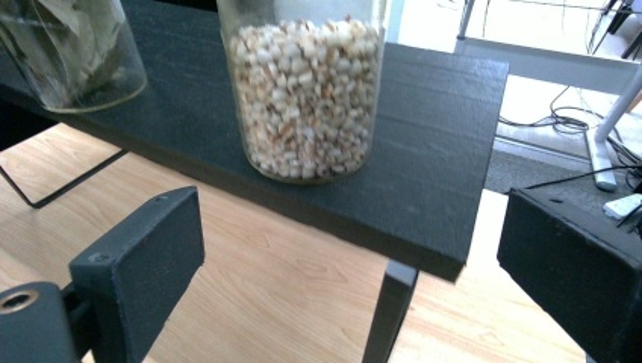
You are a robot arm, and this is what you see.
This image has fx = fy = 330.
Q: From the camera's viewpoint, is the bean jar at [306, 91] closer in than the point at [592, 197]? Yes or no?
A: yes
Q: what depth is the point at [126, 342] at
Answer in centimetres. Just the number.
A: 6.1
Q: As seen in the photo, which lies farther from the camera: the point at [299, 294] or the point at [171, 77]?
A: point at [299, 294]
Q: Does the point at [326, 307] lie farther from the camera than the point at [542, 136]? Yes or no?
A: no
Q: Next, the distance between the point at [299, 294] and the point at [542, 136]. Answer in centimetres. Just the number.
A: 175.2
